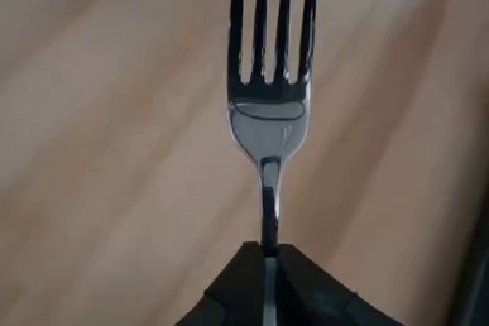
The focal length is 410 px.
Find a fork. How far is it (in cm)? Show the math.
Location: (267, 105)
Opposite edges: (228, 108), (309, 112)
Apparent size = √((309 − 228)² + (112 − 108)²) = 81 px
Real size ≈ 2.1 cm
Depth = focal length × real size / apparent size = 410 × 2.1 / 81 = 10.6 cm
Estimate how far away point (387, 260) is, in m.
0.20
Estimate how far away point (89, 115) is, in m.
0.15
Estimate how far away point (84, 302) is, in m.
0.14
